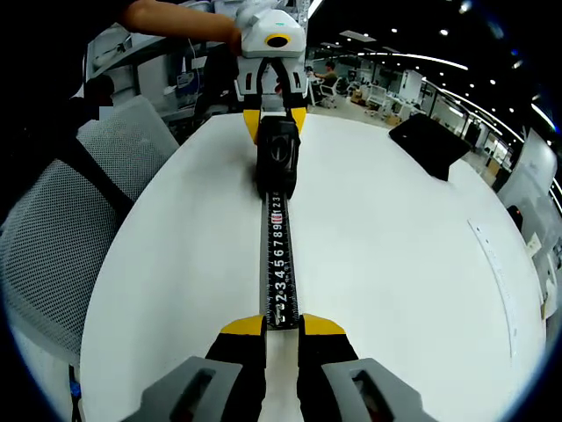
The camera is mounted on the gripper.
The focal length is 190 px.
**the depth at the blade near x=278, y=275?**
approx. 143 millimeters

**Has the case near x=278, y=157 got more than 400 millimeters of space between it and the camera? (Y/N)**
N

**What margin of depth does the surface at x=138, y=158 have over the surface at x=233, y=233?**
approx. 59 millimeters

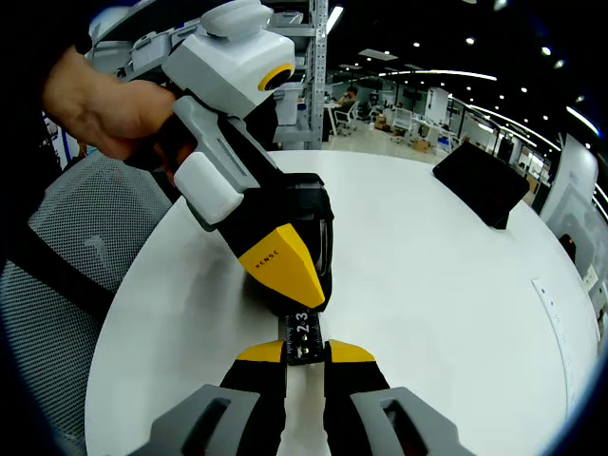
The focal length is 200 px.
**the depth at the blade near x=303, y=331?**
approx. 116 millimeters

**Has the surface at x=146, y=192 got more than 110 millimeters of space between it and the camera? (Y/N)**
Y

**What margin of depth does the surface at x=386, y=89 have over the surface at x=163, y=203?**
approx. 3744 millimeters

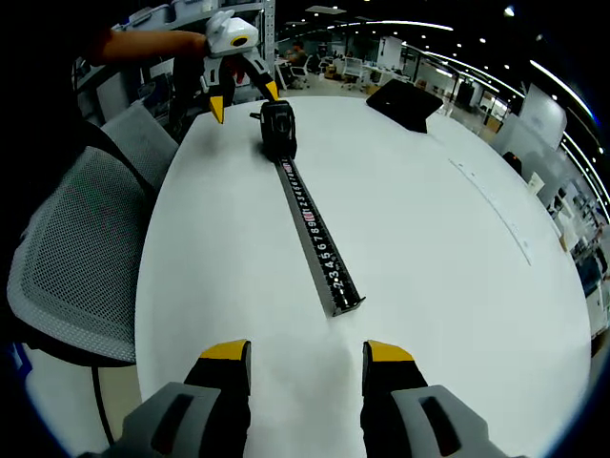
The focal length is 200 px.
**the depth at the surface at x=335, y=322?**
approx. 158 millimeters

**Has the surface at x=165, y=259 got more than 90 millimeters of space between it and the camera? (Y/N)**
Y

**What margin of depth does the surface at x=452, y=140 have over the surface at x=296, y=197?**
approx. 218 millimeters

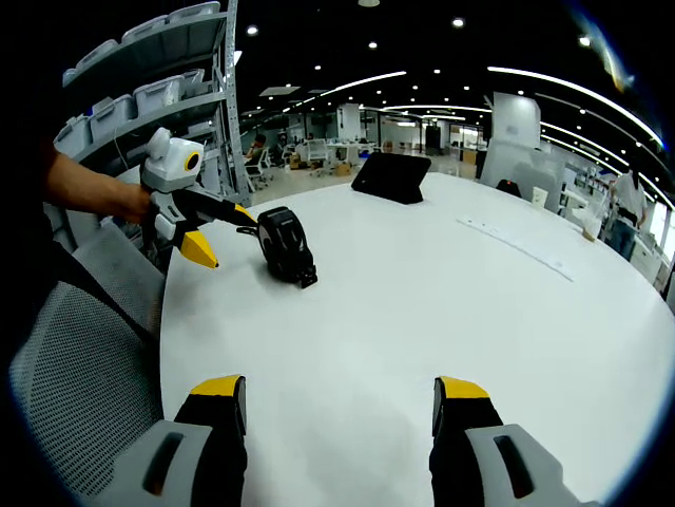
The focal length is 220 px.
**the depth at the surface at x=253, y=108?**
approx. 4565 millimeters

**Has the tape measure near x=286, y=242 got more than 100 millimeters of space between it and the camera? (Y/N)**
Y

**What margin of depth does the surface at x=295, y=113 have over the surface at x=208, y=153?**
approx. 3947 millimeters

